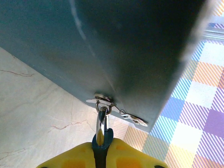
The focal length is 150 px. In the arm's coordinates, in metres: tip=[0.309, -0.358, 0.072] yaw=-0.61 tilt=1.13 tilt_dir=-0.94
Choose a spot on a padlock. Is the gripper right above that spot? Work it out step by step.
Padlock: at (105, 135)
Where the gripper would land: (37, 120)
Offset right in the image ~ 0.005 m
Offset up in the image ~ 0.011 m, ignoring height (the point only appears below the landing spot because of the viewpoint)
Image right, in the arm's axes = (cos(yaw), sin(yaw)) = (cos(-0.61), sin(-0.61)) = (0.820, -0.573)
Image up, in the arm's axes = (-sin(yaw), cos(yaw)) = (0.573, 0.820)
Move = offset right * image right + offset up * image up = 0.005 * (0.820, -0.573) + 0.011 * (0.573, 0.820) = (0.010, 0.006) m
Target = tip + move = (0.309, -0.358) + (0.010, 0.006) = (0.319, -0.352) m
Length of the move = sqrt(0.010**2 + 0.006**2) = 0.012 m
Lined up (within 0.02 m)? 0.012 < 0.02, so yes
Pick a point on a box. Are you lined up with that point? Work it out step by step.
Box: at (93, 46)
Where the gripper would land: (37, 120)
Offset right in the image ~ 0.001 m
Offset up in the image ~ 0.067 m
Image right, in the arm's axes = (cos(yaw), sin(yaw)) = (cos(-0.61), sin(-0.61)) = (0.820, -0.573)
Image up, in the arm's axes = (-sin(yaw), cos(yaw)) = (0.573, 0.820)
Move = offset right * image right + offset up * image up = 0.001 * (0.820, -0.573) + 0.067 * (0.573, 0.820) = (0.039, 0.054) m
Target = tip + move = (0.309, -0.358) + (0.039, 0.054) = (0.348, -0.304) m
Length of the move = sqrt(0.039**2 + 0.054**2) = 0.067 m
Lined up (within 0.02 m)? 0.067 >= 0.02, so no
